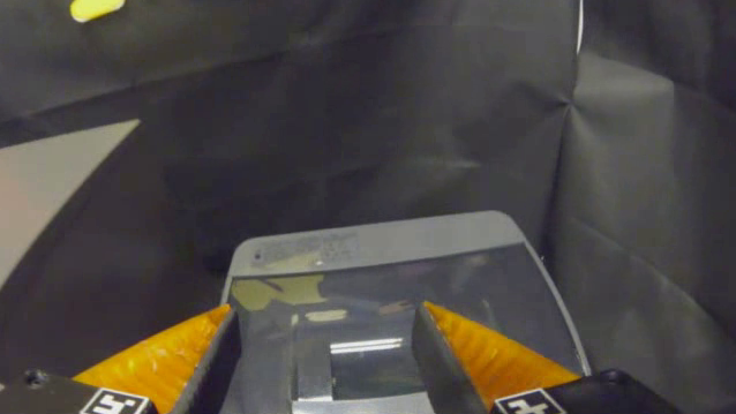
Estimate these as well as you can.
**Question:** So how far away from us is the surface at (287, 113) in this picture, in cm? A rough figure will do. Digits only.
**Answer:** 70

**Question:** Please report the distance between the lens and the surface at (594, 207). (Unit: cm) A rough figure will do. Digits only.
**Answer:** 65

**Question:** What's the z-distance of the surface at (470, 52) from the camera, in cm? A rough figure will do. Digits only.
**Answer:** 68

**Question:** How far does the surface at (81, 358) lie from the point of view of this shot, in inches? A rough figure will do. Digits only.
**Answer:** 8

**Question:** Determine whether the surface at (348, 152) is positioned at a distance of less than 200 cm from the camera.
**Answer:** Yes.

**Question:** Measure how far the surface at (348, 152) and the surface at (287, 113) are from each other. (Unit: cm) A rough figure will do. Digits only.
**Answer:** 17

